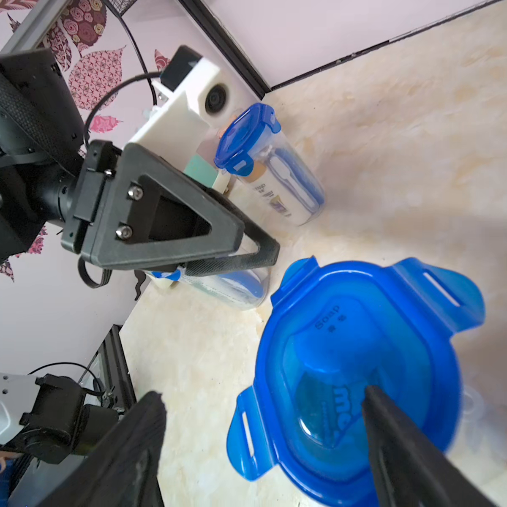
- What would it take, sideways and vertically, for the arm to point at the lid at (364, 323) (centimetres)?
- right 4.4cm / up 0.3cm
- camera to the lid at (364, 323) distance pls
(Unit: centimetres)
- 12.5cm
